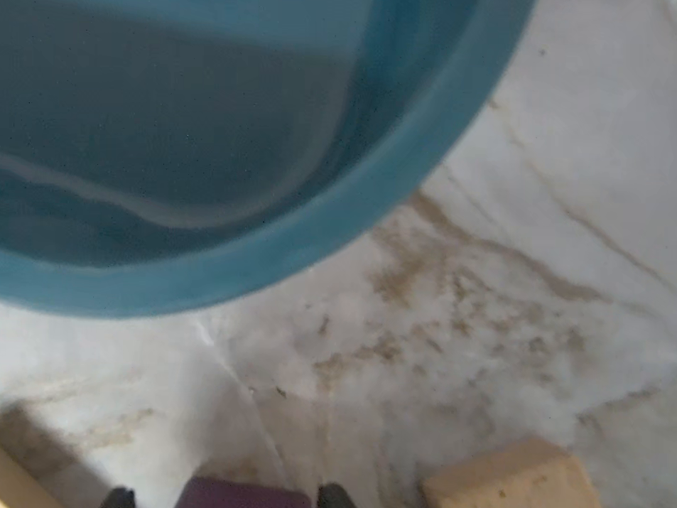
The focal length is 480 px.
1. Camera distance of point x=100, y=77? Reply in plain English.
The depth is 11 centimeters.
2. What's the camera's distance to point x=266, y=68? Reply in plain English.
About 12 centimeters from the camera.
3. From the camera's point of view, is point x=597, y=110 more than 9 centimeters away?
Yep
